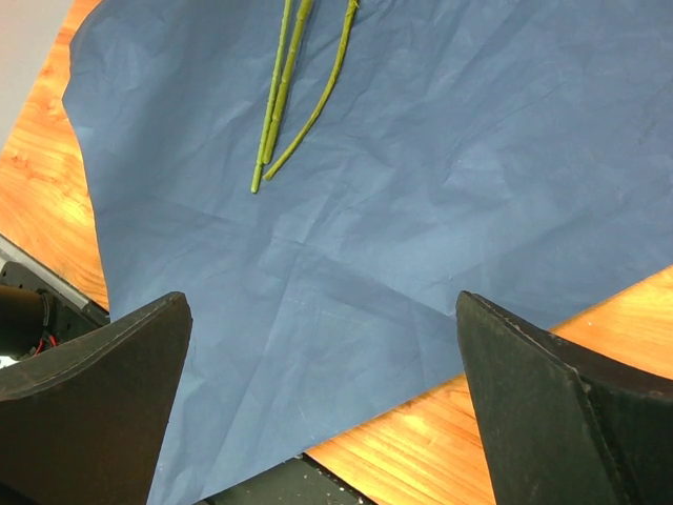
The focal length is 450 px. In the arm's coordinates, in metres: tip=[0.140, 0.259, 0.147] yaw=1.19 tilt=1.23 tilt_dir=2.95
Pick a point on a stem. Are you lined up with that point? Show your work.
Stem: pixel (273, 170)
Where the gripper would land, going straight down: (422, 342)
Gap right in the picture ~ -0.108 m
Gap up in the picture ~ 0.136 m
Picture right, in the arm's axes = (cos(yaw), sin(yaw)) = (cos(1.19), sin(1.19)) = (0.372, 0.928)
Picture up, in the arm's axes = (-sin(yaw), cos(yaw)) = (-0.928, 0.372)
Move = gap right * picture right + gap up * picture up = -0.108 * (0.372, 0.928) + 0.136 * (-0.928, 0.372) = (-0.166, -0.050) m
Goal = tip + move = (0.140, 0.259) + (-0.166, -0.050) = (-0.026, 0.209) m
Length of the move = sqrt((-0.166)**2 + (-0.050)**2) = 0.173 m
Lined up (within 0.02 m)? 0.173 >= 0.02, so no
